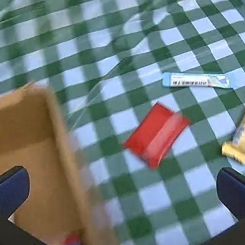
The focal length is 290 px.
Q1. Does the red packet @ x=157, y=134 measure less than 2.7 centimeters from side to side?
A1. no

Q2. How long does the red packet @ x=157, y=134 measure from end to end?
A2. 7.9 centimeters

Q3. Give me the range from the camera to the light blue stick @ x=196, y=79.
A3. 40.4 centimeters

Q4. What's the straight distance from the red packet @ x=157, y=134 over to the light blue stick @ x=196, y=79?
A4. 10.1 centimeters

